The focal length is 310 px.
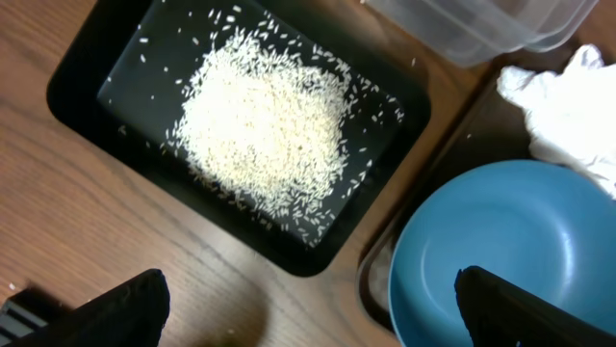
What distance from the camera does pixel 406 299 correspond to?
29.0 centimetres

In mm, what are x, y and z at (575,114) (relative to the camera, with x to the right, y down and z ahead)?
(225, -51, 262)

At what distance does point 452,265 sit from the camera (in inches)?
11.63

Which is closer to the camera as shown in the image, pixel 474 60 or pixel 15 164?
pixel 474 60

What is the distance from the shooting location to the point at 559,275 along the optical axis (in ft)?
0.96

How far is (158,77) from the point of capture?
28.2 centimetres

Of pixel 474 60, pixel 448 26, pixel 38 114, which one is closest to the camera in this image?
pixel 448 26

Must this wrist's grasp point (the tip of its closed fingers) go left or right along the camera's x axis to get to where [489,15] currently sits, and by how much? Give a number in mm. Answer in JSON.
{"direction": "right", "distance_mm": 109}

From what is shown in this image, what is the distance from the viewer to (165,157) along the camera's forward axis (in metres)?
0.29

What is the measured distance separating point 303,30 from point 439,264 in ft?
0.82

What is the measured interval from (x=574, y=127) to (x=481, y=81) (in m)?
0.09

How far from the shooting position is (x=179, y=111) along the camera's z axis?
28.4cm

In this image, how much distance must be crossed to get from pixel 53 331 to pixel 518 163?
296mm

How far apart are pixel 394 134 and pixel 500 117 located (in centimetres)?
9.8

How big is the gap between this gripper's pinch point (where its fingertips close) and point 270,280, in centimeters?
21.9

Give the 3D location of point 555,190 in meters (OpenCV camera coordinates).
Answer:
(0.215, 0.014, 0.271)

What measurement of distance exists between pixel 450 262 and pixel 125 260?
1.024 feet

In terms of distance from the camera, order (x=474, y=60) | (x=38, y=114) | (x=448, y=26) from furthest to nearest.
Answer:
(x=38, y=114) → (x=474, y=60) → (x=448, y=26)

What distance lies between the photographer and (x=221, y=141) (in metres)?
0.28

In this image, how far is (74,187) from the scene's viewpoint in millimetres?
295

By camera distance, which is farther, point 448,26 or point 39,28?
point 39,28

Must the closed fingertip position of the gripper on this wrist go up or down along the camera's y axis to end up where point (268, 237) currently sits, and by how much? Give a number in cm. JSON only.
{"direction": "down", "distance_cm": 2.5}

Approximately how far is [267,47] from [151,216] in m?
0.19

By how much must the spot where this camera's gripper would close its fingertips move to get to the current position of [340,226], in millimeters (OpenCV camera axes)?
(29, 15, 194)

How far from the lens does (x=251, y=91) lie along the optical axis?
281 millimetres

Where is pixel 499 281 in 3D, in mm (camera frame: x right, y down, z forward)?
(47, 27, 77)

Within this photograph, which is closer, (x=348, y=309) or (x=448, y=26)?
(x=448, y=26)
